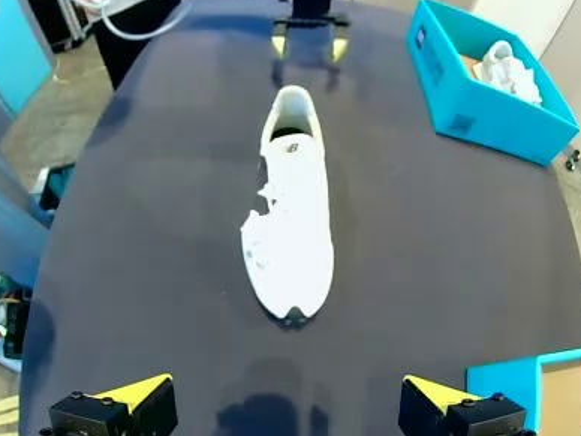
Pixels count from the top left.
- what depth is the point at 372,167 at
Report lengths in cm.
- The camera sees the point at 372,167 at a depth of 48.2 cm.
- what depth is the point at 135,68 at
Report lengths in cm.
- The camera sees the point at 135,68 at a depth of 60.5 cm.
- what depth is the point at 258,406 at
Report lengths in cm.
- The camera sees the point at 258,406 at a depth of 31.6 cm.
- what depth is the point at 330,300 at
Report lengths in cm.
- The camera sees the point at 330,300 at a depth of 38.1 cm.
